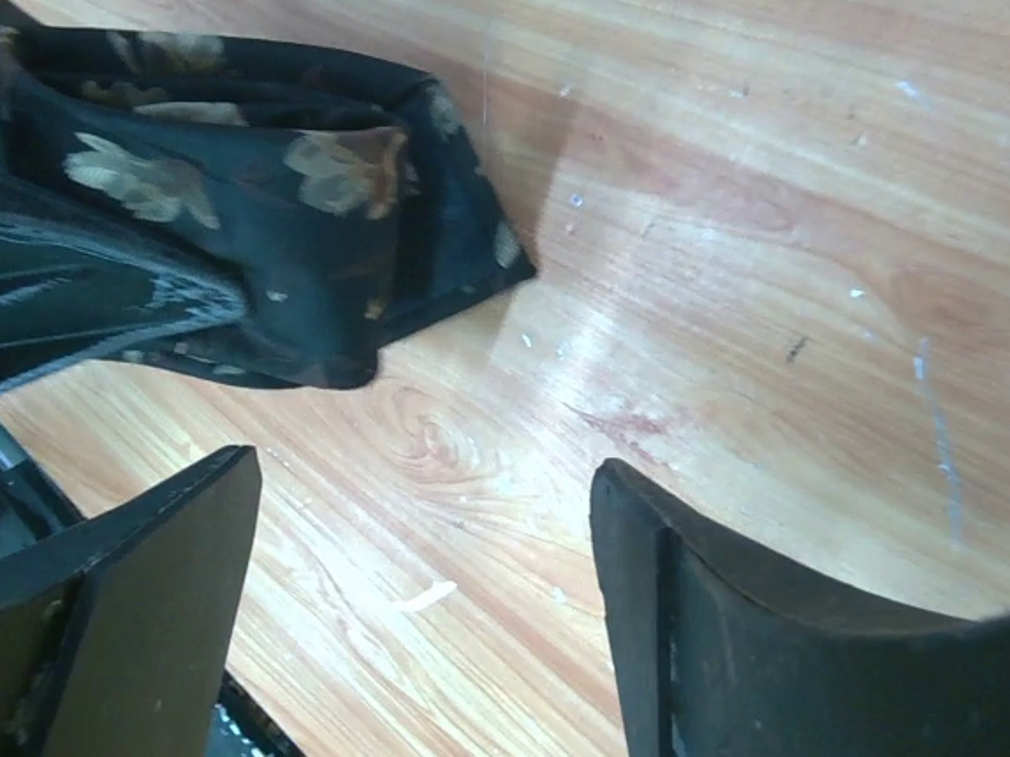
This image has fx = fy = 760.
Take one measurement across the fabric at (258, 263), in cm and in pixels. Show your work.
Actual size ≈ 8.7 cm
Opposite edges: (254, 386), (268, 41)
Size in pixels = sqrt((268 - 254)^2 + (386 - 41)^2) = 345 px
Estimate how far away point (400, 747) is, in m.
0.274
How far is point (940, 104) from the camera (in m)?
0.143
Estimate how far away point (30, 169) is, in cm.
16.5
